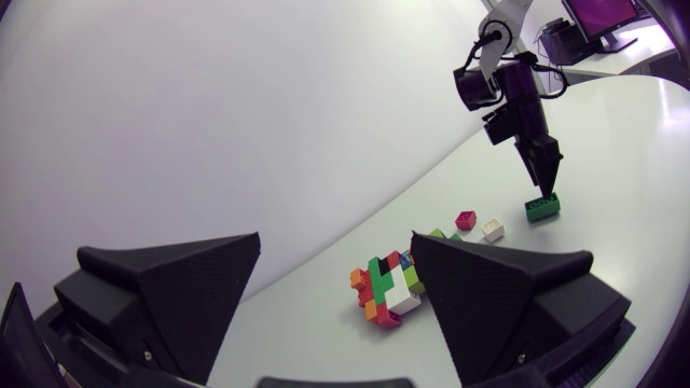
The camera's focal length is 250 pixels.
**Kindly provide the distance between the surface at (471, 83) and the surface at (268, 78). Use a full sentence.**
The surface at (268, 78) lies at a distance from the surface at (471, 83) of about 22.0 inches.

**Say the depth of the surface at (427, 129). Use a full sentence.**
The distance from the camera to the surface at (427, 129) is 32.3 inches.

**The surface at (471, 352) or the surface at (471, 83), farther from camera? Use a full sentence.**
Depth comparison of the surface at (471, 352) and the surface at (471, 83): the farther is the surface at (471, 83).

